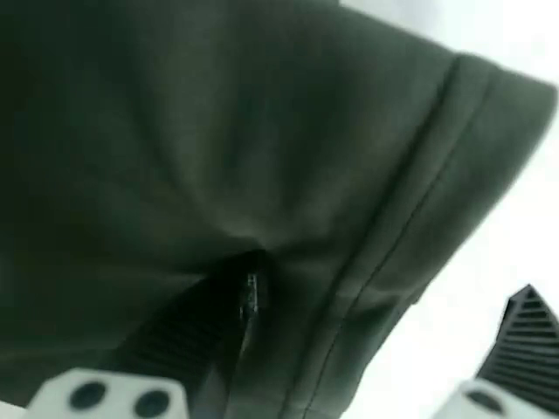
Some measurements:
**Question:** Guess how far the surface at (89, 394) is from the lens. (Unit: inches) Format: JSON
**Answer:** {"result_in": 2.8}

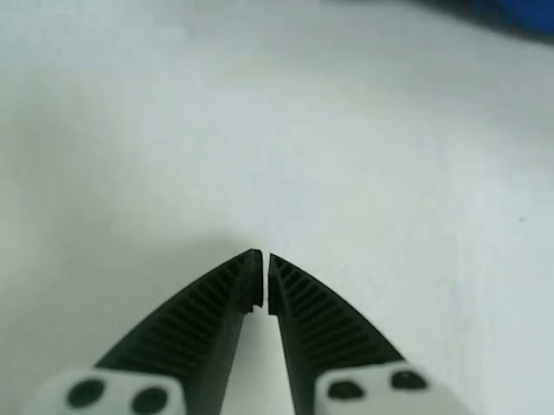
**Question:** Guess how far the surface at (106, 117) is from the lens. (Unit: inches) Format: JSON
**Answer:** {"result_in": 5.6}

